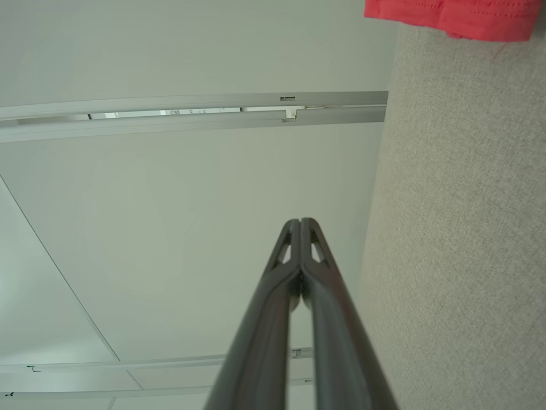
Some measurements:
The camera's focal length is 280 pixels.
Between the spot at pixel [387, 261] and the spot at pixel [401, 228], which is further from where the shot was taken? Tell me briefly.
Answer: The spot at pixel [387, 261] is farther.
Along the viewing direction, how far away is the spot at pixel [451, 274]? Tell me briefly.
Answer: Its depth is about 22 cm.
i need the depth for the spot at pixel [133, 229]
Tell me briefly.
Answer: Roughly 81 cm from the viewpoint.
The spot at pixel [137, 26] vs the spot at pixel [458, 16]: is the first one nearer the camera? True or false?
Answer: False
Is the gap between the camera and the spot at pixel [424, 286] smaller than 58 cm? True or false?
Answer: True
